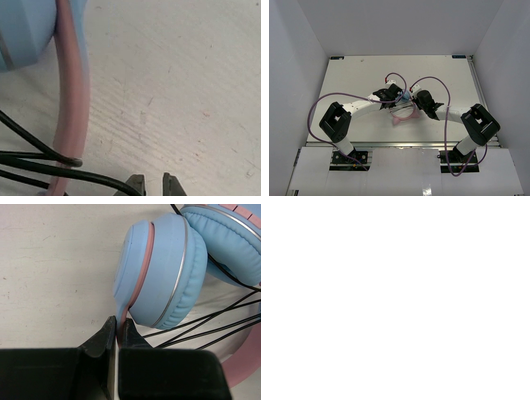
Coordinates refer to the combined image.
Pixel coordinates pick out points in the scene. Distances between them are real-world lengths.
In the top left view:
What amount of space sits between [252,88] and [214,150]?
0.132ft

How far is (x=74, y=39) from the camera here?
0.13 m

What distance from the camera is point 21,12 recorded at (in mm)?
107

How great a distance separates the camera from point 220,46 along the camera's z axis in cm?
19.5

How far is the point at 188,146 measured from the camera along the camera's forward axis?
18.5 cm

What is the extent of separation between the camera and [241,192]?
0.19 meters

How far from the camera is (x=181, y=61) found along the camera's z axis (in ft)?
0.62

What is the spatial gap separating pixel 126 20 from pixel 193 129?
0.06m

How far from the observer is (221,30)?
19.6cm

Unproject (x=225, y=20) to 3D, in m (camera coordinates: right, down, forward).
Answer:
(0.050, -0.041, 0.198)

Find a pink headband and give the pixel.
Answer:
[71,92]

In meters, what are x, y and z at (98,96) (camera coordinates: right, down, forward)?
(-0.015, -0.001, 0.180)

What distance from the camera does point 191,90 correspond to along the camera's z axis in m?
0.19

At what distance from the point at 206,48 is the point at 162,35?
2.4cm

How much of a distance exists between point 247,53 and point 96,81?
0.268 ft
